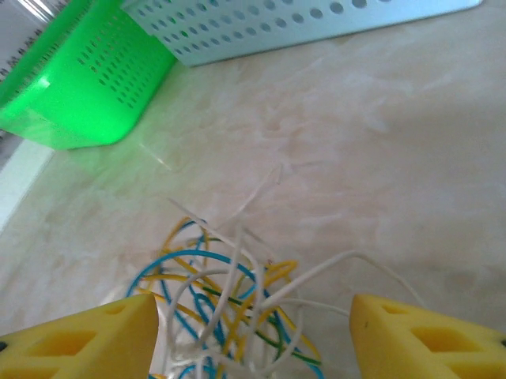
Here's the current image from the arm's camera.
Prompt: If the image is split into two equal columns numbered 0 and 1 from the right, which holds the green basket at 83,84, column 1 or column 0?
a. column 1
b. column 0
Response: a

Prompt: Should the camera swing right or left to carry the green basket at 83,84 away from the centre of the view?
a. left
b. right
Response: b

